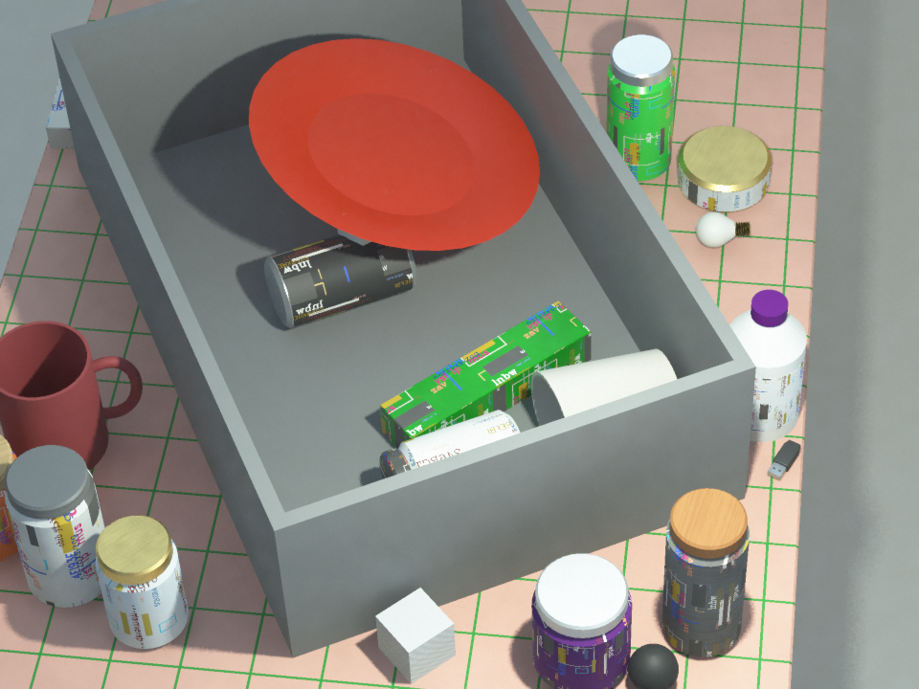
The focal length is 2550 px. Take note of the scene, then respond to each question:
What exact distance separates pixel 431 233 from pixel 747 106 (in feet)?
1.34

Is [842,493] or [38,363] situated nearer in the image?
[38,363]

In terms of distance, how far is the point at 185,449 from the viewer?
2.18 meters

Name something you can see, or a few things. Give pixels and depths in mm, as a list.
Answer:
- jar [56, 523]: 1986 mm
- bottle [773, 364]: 2088 mm

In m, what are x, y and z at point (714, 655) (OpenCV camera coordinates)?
(0.202, 0.245, 2.017)

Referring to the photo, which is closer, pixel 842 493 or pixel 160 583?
pixel 160 583

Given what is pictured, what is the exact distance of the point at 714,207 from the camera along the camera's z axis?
7.646 ft

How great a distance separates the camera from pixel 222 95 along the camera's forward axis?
2.39 metres

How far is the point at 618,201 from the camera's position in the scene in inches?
84.78

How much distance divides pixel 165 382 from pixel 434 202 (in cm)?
28.2

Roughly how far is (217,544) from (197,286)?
28.7 centimetres

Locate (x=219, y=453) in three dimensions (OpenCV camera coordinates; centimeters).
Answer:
(-19.4, 8.8, 206.9)

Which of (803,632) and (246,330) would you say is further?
(803,632)

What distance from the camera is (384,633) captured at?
79.08 inches

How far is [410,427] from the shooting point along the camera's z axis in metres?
2.13

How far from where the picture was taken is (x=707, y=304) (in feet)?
6.69

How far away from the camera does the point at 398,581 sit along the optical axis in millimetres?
2016

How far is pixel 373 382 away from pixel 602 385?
22.7 cm
